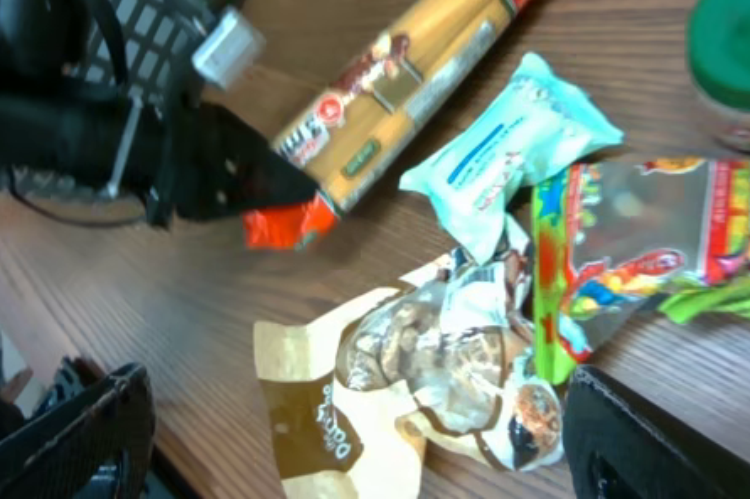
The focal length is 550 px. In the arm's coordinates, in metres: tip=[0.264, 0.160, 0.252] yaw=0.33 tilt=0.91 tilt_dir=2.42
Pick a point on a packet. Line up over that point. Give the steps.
Packet: at (691, 236)
Where the gripper would land: (611, 381)
Gap right in the image ≈ 0.052 m
Gap up in the image ≈ 0.063 m
Image right, in the arm's axes = (cos(yaw), sin(yaw)) = (cos(0.33), sin(0.33)) = (0.946, 0.324)
Image up, in the arm's axes = (-sin(yaw), cos(yaw)) = (-0.324, 0.946)
Move = gap right × image right + gap up × image up = 0.052 × (0.946, 0.324) + 0.063 × (-0.324, 0.946) = (0.029, 0.076) m
Target = tip + move = (0.264, 0.160) + (0.029, 0.076) = (0.293, 0.236) m
Length of the move = √(0.029² + 0.076²) = 0.081 m
Already lined up (within 0.02 m)? 0.081 ≥ 0.02, so no
